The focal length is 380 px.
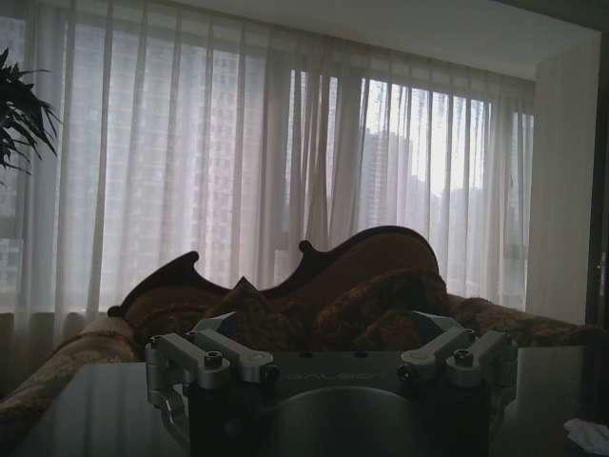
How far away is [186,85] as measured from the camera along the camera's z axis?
229.1 cm

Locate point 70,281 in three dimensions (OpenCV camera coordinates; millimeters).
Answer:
(-1336, 281, 2126)

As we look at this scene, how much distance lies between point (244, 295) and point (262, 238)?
0.92m

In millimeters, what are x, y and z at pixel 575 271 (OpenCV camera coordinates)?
(1563, 229, 2135)

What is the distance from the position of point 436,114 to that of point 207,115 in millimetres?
1689

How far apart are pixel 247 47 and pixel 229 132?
1.873ft

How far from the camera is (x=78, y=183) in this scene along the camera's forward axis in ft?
6.99

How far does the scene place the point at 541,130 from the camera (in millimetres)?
2391

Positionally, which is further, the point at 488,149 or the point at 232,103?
the point at 488,149

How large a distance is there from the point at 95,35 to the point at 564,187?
2.90 meters

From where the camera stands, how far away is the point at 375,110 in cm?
268.8

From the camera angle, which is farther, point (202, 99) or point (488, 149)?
point (488, 149)

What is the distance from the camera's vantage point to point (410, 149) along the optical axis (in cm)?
277.4

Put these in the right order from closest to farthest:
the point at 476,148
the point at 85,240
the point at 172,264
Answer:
the point at 172,264 < the point at 85,240 < the point at 476,148

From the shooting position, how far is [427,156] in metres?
2.82

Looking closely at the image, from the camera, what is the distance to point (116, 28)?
2.17 meters

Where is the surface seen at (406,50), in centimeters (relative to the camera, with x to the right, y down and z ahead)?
(68.4, -121.3, 248.7)

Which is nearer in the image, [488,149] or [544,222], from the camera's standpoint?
[544,222]

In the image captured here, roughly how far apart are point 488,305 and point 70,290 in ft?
7.29

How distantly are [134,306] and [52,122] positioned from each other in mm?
1253

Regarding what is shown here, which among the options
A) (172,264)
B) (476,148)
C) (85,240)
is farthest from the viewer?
(476,148)

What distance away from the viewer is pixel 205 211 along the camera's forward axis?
2.33 m

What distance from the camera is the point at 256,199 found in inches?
95.49
